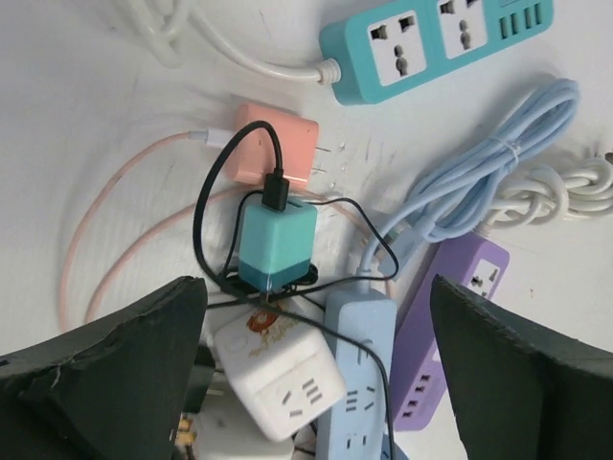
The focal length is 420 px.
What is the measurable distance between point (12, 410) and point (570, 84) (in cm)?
38.6

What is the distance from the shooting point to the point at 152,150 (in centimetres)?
23.5

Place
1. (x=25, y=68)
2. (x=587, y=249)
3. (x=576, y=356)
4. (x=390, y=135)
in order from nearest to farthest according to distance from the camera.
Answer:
(x=576, y=356)
(x=25, y=68)
(x=390, y=135)
(x=587, y=249)

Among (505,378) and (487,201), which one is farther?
(487,201)

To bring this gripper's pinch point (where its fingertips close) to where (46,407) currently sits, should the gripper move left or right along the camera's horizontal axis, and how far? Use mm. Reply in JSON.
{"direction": "left", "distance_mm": 45}

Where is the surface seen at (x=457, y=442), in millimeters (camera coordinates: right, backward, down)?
(152, -408, 214)

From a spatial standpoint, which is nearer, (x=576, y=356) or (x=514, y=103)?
(x=576, y=356)

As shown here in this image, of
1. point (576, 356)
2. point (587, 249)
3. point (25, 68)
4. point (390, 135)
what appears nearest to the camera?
point (576, 356)

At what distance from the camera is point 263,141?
23.3 centimetres

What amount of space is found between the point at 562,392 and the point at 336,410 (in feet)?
0.804

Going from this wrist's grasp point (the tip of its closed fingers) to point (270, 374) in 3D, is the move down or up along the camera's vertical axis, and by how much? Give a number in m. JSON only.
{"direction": "down", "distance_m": 0.059}

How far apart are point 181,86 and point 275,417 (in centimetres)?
19.4

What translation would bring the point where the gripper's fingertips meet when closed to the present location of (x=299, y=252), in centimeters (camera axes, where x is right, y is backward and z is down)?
(-0.8, -9.7, -0.7)

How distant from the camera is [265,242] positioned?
231 mm

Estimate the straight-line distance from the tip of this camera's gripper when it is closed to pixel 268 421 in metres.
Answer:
0.127

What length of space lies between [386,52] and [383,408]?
0.244 metres

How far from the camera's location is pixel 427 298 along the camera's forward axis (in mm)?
318

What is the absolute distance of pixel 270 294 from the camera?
259mm

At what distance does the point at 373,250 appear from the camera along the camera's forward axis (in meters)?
0.285

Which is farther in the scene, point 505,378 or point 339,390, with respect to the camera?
point 339,390

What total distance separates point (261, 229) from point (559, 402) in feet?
0.595

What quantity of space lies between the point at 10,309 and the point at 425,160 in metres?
0.278

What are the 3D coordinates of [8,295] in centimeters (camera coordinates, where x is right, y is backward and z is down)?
(-15.6, -22.1, 3.4)

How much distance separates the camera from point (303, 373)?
9.38 inches

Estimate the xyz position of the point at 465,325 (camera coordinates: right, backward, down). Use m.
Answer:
(0.043, -0.110, 0.026)

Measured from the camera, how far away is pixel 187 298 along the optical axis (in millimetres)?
130

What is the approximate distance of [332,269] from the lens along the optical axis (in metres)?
0.295
